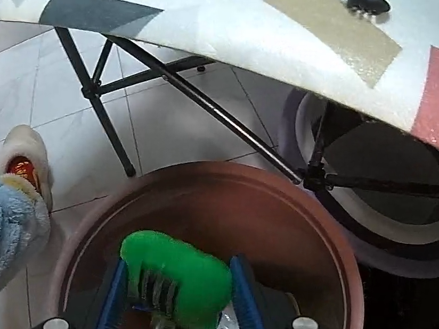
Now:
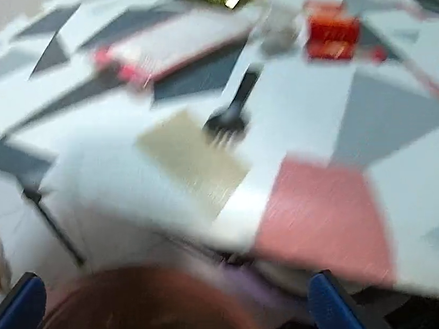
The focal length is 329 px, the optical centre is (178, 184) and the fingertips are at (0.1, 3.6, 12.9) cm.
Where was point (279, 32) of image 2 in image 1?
out of view
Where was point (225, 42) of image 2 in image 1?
out of view
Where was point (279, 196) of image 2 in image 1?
[435, 81]
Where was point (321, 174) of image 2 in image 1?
out of view
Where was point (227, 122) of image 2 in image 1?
[370, 0]
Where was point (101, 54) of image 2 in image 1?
out of view
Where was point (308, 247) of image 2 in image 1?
out of view
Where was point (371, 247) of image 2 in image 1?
out of view
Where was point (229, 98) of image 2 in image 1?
out of view
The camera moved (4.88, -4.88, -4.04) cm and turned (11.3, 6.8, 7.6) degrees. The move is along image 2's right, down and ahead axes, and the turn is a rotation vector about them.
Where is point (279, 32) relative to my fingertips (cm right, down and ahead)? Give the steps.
In image 1: out of view, so can't triangulate
Depth by eye ≈ 28.4 cm
Right of the camera ≈ 9.8 cm
Down from the camera ≈ -14.8 cm
Offset = (right, down, depth) - fingertips = (9.8, -14.8, 28.4) - (0.1, 3.6, 12.9) = (9.7, -18.4, 15.5) cm
Between the fingers? no
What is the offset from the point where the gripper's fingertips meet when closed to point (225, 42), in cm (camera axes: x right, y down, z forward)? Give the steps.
In image 1: out of view, so can't triangulate
Depth by eye ≈ 29.9 cm
Right of the camera ≈ 4.6 cm
Down from the camera ≈ -14.0 cm
Offset = (right, down, depth) - fingertips = (4.6, -14.0, 29.9) - (0.1, 3.6, 12.9) = (4.5, -17.6, 17.0) cm
Between the fingers? no
